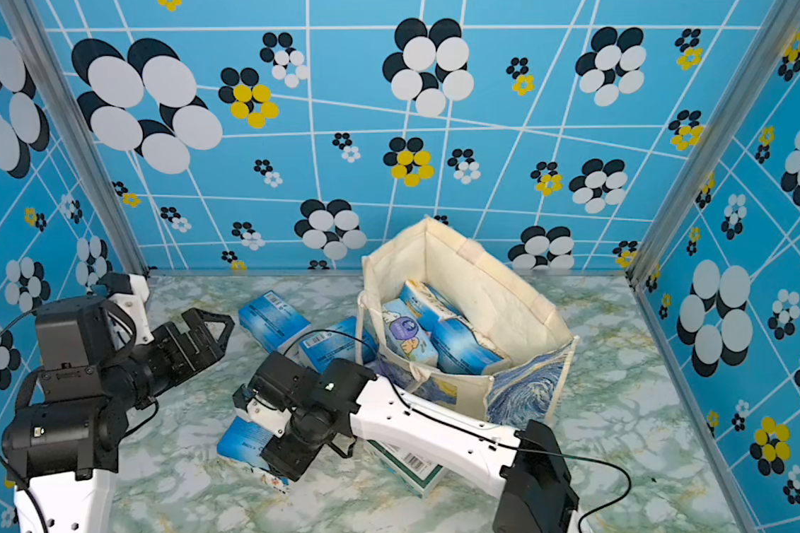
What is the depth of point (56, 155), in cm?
94.2
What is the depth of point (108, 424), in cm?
44.3
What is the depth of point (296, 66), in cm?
90.6
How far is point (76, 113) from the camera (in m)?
0.949
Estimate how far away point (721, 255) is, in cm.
98.9
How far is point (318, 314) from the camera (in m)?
1.157
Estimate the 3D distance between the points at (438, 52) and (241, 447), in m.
0.727
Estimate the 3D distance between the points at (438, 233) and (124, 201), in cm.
67.8
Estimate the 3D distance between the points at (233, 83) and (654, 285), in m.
1.015
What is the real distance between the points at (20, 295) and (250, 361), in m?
0.416
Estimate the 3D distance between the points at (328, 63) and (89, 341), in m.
0.660
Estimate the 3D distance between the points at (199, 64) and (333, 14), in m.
0.250
